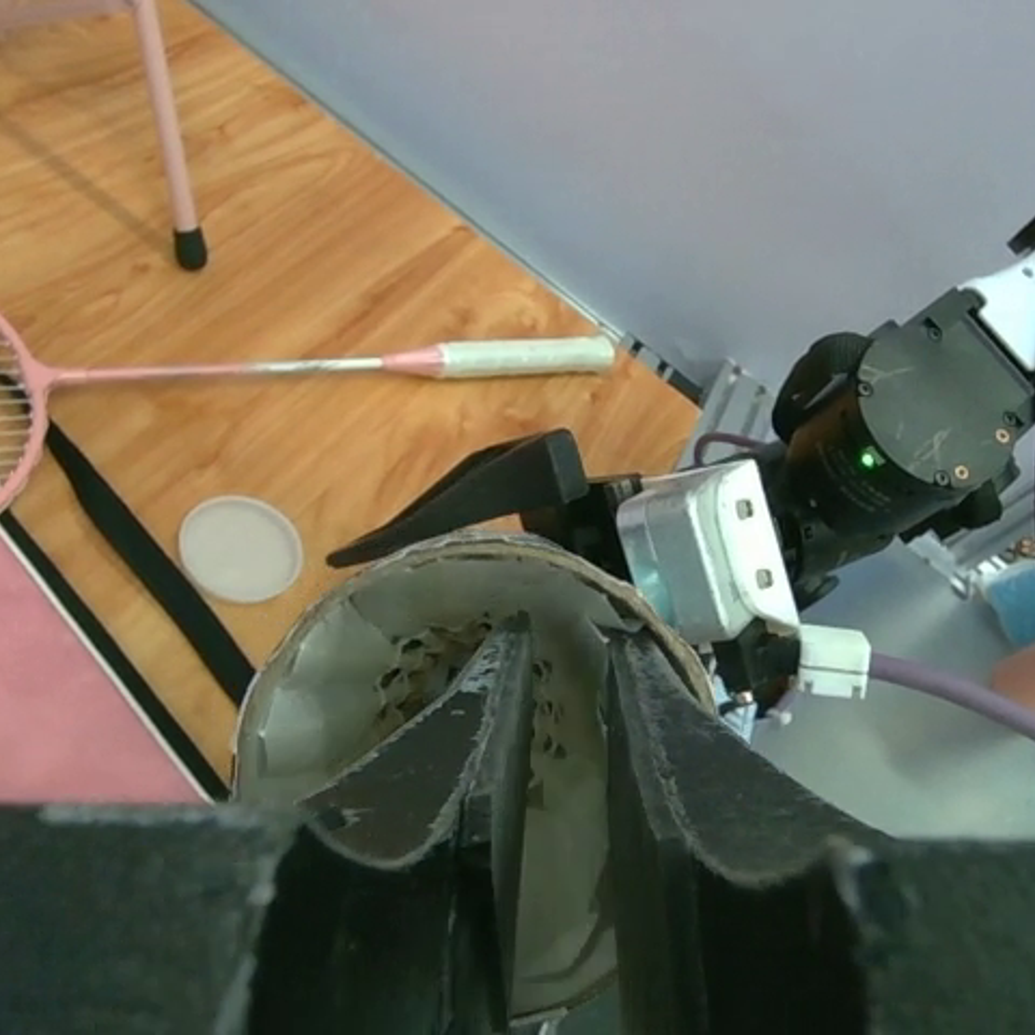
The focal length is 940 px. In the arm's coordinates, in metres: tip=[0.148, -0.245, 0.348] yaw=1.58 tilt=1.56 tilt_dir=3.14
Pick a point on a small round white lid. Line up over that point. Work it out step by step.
Small round white lid: at (240, 540)
Spot straight below the gripper: (190, 1001)
Offset right in the picture ≈ -0.028 m, after correcting for the viewing angle (in raw pixels, the point is right of the landing spot)
Offset up in the picture ≈ 0.233 m
Picture right, in the arm's axes = (cos(yaw), sin(yaw)) = (cos(1.58), sin(1.58)) = (-0.009, 1.000)
Picture up, in the arm's axes = (-sin(yaw), cos(yaw)) = (-1.000, -0.009)
Move = offset right × picture right + offset up × picture up = -0.028 × (-0.009, 1.000) + 0.233 × (-1.000, -0.009) = (-0.233, -0.030) m
Target = tip + move = (0.148, -0.245) + (-0.233, -0.030) = (-0.085, -0.275) m
Distance to move = √((-0.233)² + (-0.030)²) = 0.235 m
Already lined up (within 0.02 m)? 0.235 ≥ 0.02, so no
